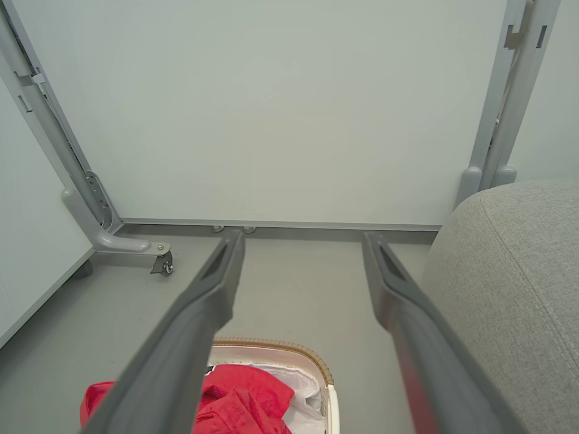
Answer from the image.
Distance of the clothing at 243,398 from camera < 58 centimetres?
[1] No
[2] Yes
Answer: [2] Yes
